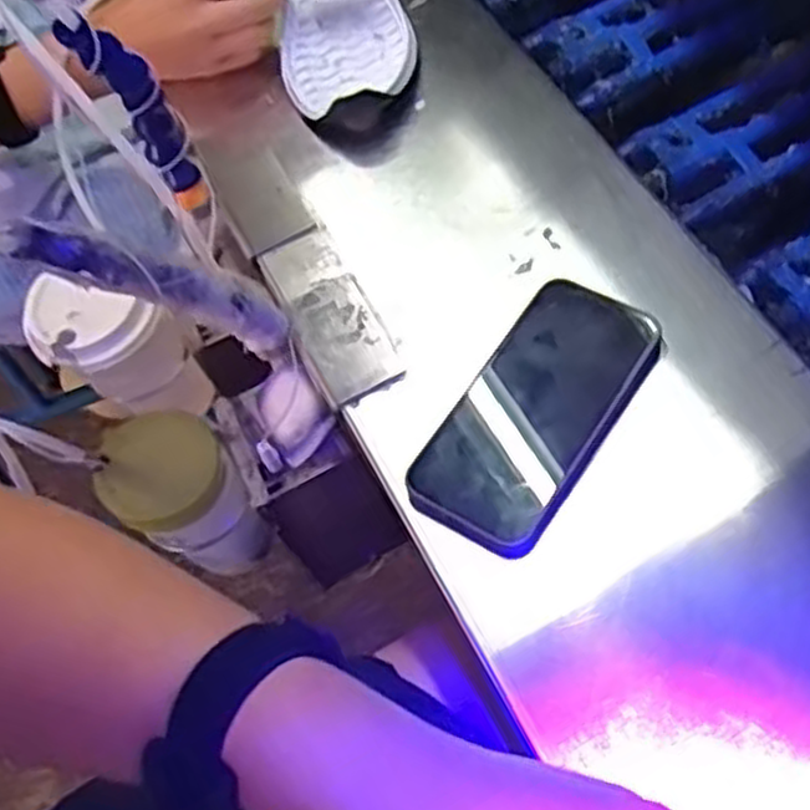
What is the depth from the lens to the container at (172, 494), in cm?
58.5
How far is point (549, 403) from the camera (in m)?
0.497
